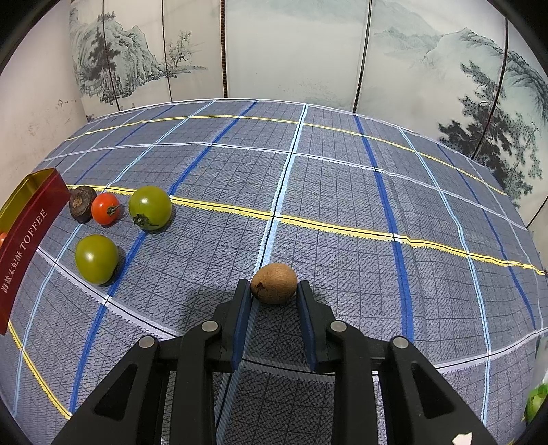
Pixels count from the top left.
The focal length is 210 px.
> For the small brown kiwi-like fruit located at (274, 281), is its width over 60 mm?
No.
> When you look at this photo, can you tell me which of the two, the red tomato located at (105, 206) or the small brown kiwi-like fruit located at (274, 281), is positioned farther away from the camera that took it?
red tomato
